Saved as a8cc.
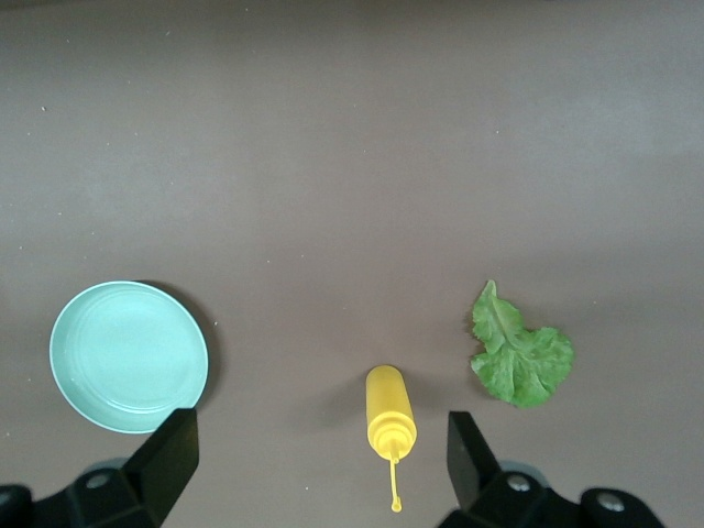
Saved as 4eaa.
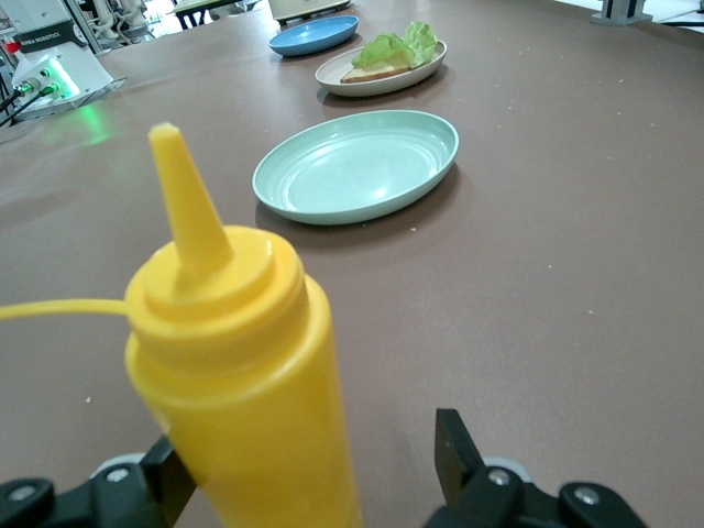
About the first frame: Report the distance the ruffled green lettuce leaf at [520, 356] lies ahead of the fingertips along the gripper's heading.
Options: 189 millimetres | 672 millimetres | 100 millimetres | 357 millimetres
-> 357 millimetres
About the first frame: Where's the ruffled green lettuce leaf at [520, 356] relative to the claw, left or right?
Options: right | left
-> right
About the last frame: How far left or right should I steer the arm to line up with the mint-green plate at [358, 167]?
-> Right 17 millimetres.
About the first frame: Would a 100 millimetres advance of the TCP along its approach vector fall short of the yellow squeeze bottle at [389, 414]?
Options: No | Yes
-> Yes
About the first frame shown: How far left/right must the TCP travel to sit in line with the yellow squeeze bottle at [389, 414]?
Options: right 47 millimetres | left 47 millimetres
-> right 47 millimetres
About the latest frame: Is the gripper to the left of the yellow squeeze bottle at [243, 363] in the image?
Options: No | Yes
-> No
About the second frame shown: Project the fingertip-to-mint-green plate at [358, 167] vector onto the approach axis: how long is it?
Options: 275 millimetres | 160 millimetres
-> 275 millimetres
